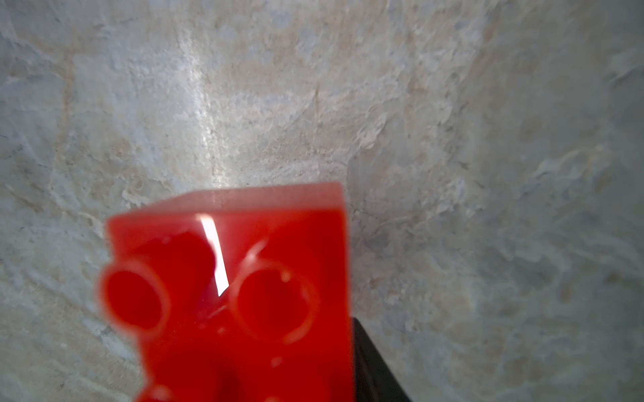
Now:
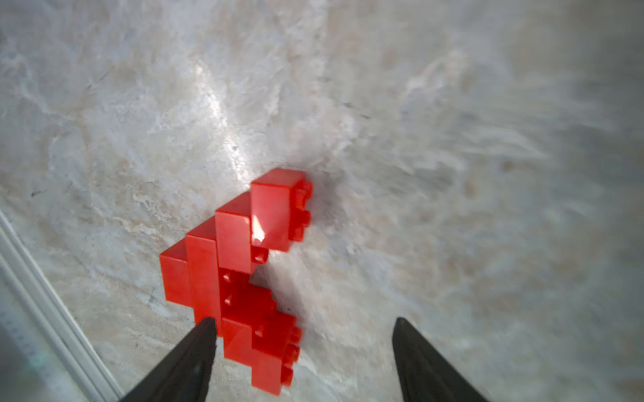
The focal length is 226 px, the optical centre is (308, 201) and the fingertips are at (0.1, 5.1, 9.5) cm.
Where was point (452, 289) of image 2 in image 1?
[509, 391]
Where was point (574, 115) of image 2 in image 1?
out of view
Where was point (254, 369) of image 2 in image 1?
out of view
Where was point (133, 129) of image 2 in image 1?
[153, 105]
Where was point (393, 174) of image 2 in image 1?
[489, 256]
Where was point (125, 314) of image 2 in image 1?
[56, 342]
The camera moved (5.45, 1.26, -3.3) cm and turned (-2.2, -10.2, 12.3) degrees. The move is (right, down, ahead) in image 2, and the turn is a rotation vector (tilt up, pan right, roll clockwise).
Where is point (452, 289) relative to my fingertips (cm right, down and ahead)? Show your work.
In image 1: (509, 391)
Lens distortion: small
Corrected for the turn = (509, 391) rotated by (2.2, 10.2, -12.3) degrees = (633, 357)
Shift in x = 633 - 452 = 181 px
Pixels from centre = 633 - 308 = 325 px
Depth = (focal length · move right - pixels from centre · move ahead) / shift = (226 · 5.45 - 325 · (-3.3)) / 181 = (1231.7 - (-1072.5)) / 181 = 2304.2 / 181 = 12.7 cm
Right of the camera ≈ 8.1 cm
Down from the camera ≈ 4.7 cm
Offset = (right, down, depth) - fingertips = (8.1, 4.7, 12.7) - (0.1, 5.1, 9.5) = (8.0, -0.4, 3.2) cm
Would the fingertips close on that exact spot? no
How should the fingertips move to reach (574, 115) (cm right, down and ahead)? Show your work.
In image 1: out of view, so can't triangulate
Estimated depth ≈ 9.3 cm
Right of the camera ≈ 11.0 cm
Down from the camera ≈ -3.3 cm
Offset = (right, down, depth) - fingertips = (11.0, -3.3, 9.3) - (0.1, 5.1, 9.5) = (10.9, -8.4, -0.2) cm
Would the fingertips close on that exact spot? no
